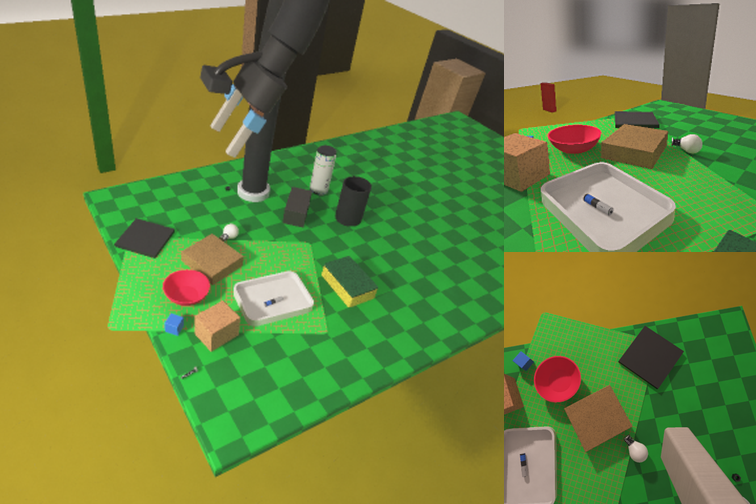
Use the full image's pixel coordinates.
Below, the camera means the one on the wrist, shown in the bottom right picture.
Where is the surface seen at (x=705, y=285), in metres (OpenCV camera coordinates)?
(0.533, -0.675, 1.527)

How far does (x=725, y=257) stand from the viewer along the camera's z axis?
62.97 inches

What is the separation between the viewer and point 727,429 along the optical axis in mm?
455

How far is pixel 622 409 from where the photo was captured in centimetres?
39.1

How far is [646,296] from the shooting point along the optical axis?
143.4 centimetres

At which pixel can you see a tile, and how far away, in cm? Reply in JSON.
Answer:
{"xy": [651, 357], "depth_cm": 44.6}

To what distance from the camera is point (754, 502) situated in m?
0.436

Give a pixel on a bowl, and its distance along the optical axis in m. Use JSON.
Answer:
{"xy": [557, 379], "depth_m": 0.405}

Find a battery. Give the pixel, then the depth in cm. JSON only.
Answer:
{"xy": [523, 464], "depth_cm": 35.3}

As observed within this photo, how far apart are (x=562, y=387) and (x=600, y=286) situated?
47.54 inches

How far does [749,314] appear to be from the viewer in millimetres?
1536

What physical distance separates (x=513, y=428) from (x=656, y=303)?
4.335ft

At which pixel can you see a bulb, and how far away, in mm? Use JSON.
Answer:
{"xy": [636, 449], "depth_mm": 379}

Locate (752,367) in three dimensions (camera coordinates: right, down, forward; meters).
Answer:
(0.267, -0.023, 0.492)

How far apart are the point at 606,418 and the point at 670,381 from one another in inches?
6.68

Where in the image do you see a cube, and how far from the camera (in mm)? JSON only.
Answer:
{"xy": [523, 361], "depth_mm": 376}

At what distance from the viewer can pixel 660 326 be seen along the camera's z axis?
1.559 ft

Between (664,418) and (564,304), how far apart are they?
121.1 centimetres

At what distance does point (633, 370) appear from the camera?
0.433 metres

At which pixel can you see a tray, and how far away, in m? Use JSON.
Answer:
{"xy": [537, 466], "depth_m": 0.366}
